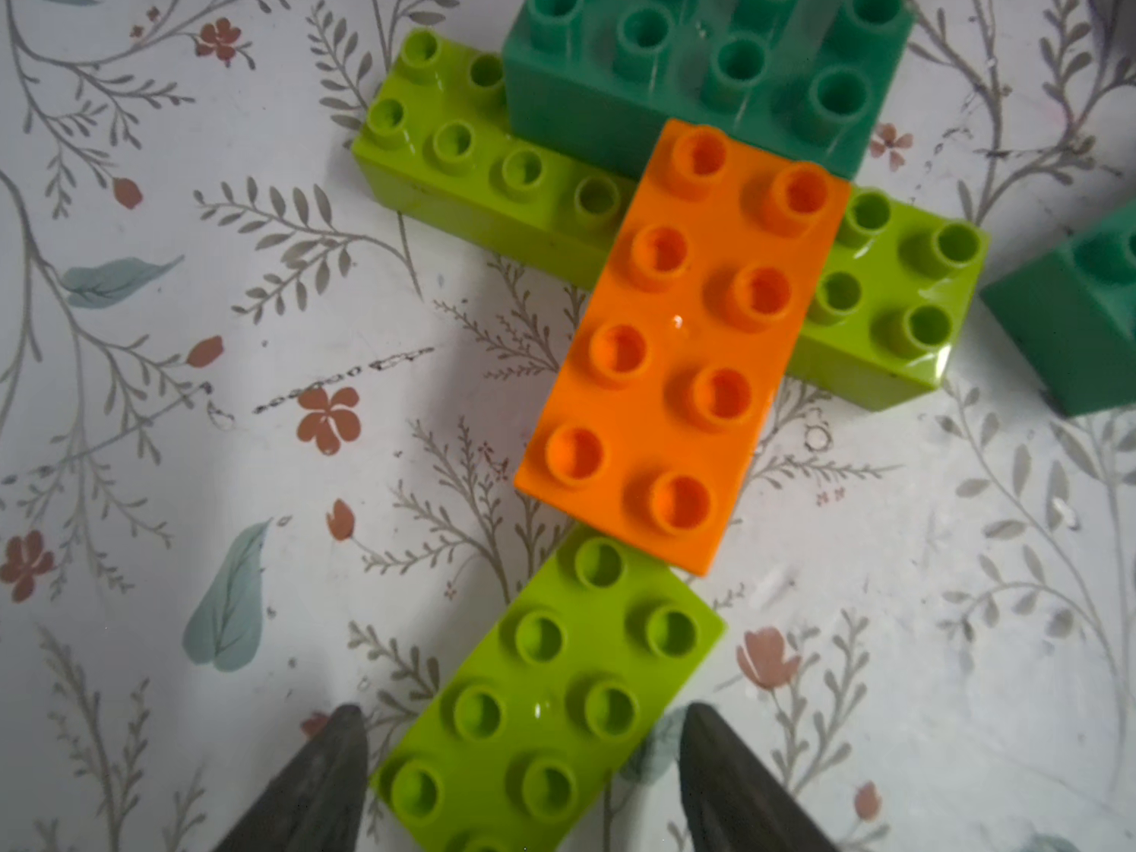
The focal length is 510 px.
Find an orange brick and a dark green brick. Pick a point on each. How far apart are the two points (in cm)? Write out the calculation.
Orange brick: at (681, 344), depth ≈ 8.2 cm
Dark green brick: at (706, 67), depth ≈ 9.0 cm
Gap in the image plane ≈ 4.8 cm
Depth gap = 9.0 - 8.2 = 0.8 cm
Total distance = sqrt(gap in the image plane^2 + depth gap^2) = sqrt(4.8^2 + 0.8^2) = 4.9 cm
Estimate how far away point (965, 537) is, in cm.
10.3
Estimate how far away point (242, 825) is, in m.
0.07
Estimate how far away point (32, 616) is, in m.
0.12
